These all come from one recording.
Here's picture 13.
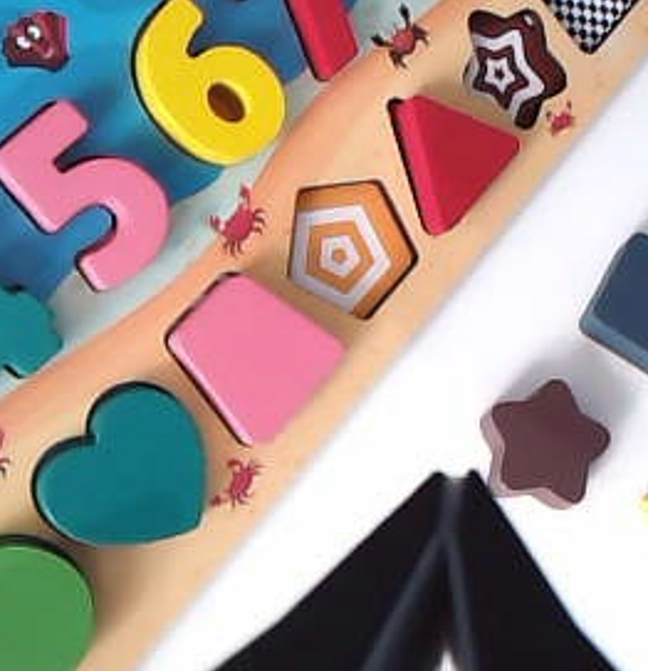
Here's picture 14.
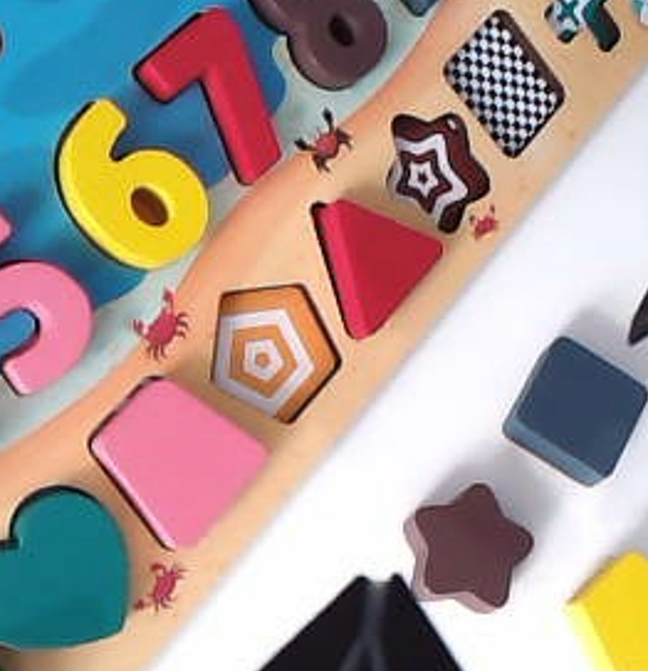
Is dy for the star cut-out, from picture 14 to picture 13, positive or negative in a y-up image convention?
Positive.
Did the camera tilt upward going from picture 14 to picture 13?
No.
